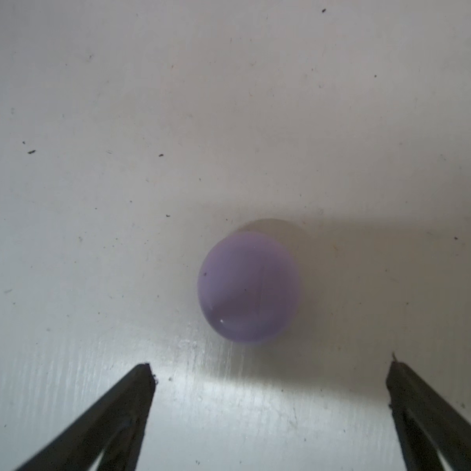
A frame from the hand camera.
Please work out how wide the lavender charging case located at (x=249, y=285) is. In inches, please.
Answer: 2 in
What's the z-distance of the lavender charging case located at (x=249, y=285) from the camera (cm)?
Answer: 14 cm
